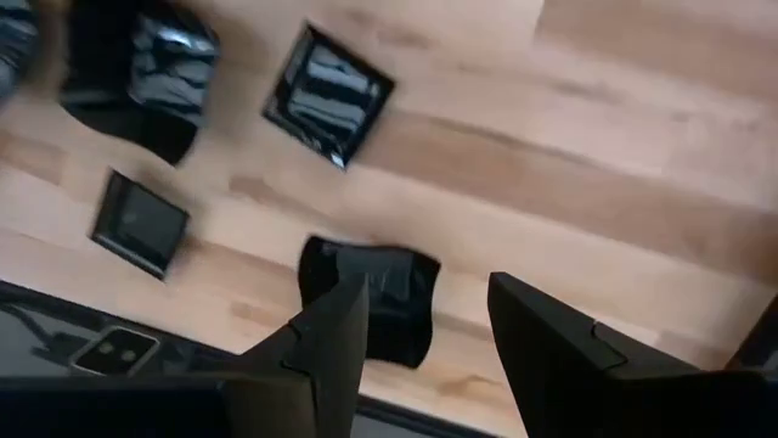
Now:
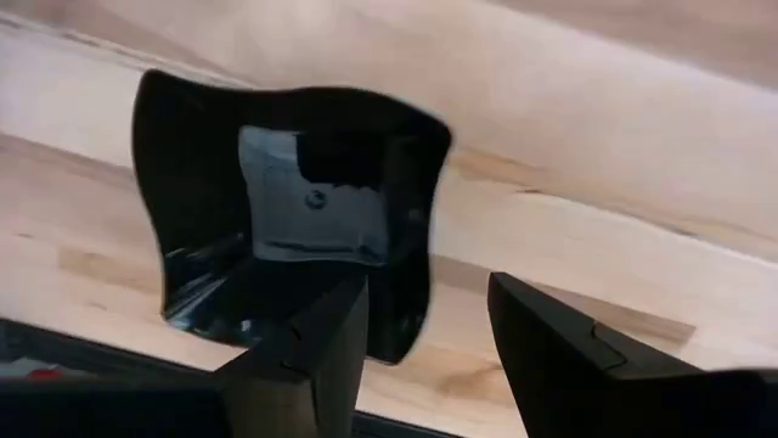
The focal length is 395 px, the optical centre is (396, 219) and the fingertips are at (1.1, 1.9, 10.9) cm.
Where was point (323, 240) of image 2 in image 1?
[378, 302]
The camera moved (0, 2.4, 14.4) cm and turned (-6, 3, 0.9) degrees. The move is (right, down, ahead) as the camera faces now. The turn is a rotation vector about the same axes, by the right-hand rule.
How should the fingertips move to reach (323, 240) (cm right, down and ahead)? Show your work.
Match in image 1: (378, 302)
Lens distortion: small
With the camera's turn undone = (378, 302) rotated by (6, -3, -0.9) degrees = (359, 260)
Disparity in x = 359 - 323 = 36 px
Pixels from centre = 359 - 396 = -37 px
Depth = (focal length · move right - pixels from centre · move ahead) / disparity = (395 · 0 - (-37) · 14.4) / 36 = (0 - (-532.8)) / 36 = 532.8 / 36 = 14.8 cm
Right of the camera = (x - centre x) · depth / focal length = (323 - 396) · 14.8 / 395 = -2.7 cm
Down from the camera = (y - centre y) · depth / focal length = (240 - 219) · 14.8 / 395 = 0.8 cm
From the fingertips = (right, down, depth) - fingertips = (-2.7, 0.8, 14.8) - (1.1, 1.9, 10.9) = (-3.8, -1.1, 3.9) cm
Would closing now pinch that exact spot? no
